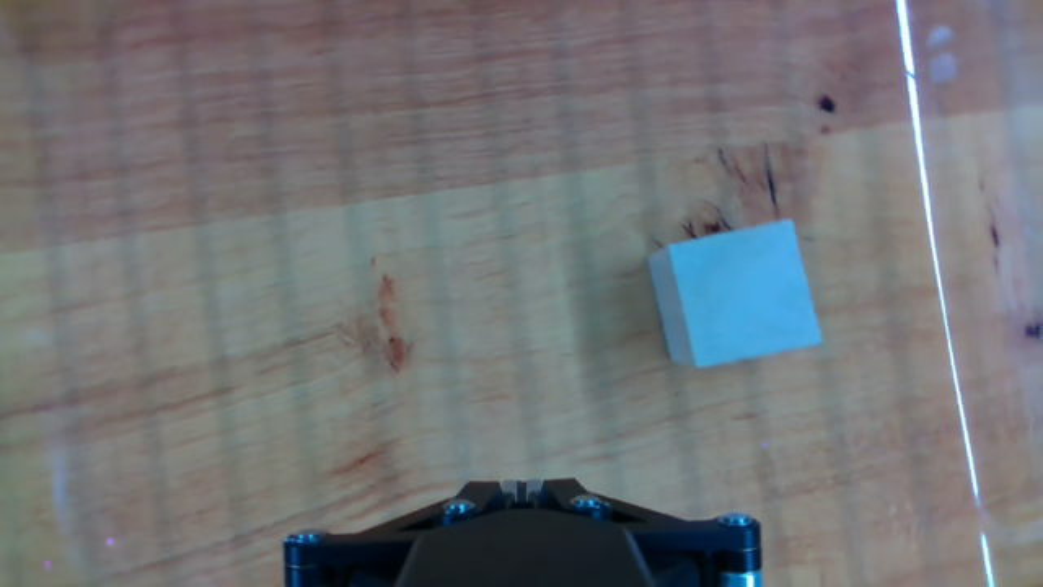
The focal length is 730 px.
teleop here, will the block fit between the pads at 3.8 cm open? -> no
